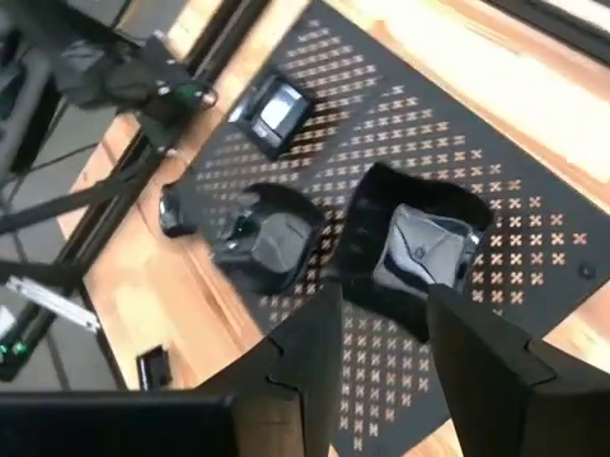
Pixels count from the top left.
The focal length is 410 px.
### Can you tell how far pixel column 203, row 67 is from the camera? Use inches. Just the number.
26.1

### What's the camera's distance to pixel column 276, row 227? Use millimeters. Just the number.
313

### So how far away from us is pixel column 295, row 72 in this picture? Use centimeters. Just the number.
35.9

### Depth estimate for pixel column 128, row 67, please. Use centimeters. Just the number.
61.0

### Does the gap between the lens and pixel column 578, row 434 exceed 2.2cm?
yes

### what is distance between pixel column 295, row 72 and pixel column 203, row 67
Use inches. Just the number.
14.1

